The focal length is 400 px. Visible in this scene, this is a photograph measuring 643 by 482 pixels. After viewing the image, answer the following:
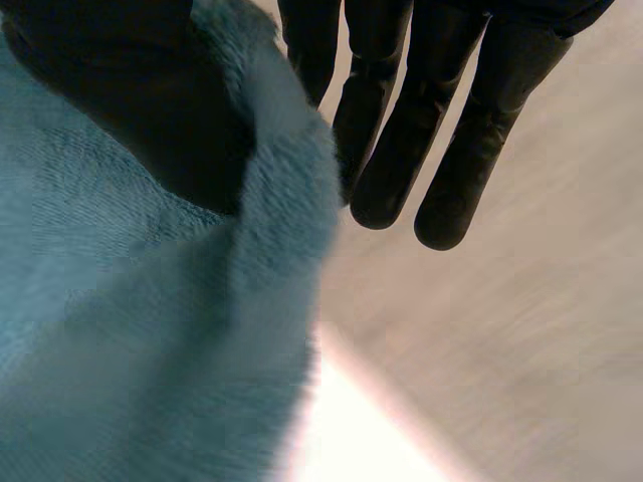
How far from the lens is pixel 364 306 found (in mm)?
576

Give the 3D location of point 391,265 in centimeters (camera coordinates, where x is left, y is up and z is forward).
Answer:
(-10.3, -3.9, 55.9)

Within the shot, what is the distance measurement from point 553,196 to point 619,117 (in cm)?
10.9

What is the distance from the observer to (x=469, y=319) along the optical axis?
518 millimetres

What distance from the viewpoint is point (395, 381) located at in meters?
0.559

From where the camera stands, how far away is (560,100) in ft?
1.550

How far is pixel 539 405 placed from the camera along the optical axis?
0.485 metres

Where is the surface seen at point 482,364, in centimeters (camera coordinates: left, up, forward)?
(-21.4, -16.4, 51.2)

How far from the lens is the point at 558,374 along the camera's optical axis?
1.563 feet

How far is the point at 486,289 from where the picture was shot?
1.668ft

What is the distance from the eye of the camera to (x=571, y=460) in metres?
0.471

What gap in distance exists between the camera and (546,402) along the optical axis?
48.2cm

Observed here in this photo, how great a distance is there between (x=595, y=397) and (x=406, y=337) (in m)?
0.227

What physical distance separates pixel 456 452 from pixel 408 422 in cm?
7.1

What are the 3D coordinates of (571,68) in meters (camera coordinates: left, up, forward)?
(-0.302, 0.202, 0.467)

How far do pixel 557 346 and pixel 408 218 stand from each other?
24.1 cm

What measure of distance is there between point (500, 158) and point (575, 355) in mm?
256

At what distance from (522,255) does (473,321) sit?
105mm
